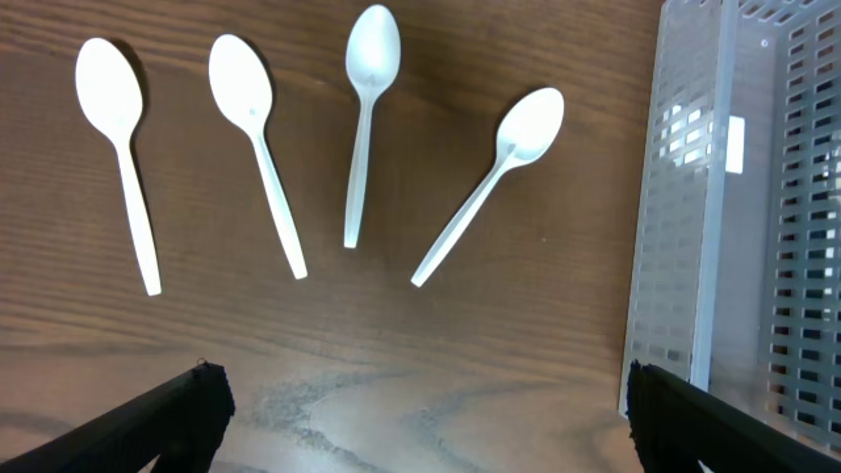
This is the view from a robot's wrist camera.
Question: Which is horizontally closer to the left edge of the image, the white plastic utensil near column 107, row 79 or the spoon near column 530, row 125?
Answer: The white plastic utensil

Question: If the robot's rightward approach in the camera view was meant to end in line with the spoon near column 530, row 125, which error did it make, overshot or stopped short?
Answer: Stopped short

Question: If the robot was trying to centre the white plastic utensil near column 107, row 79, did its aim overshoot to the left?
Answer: No

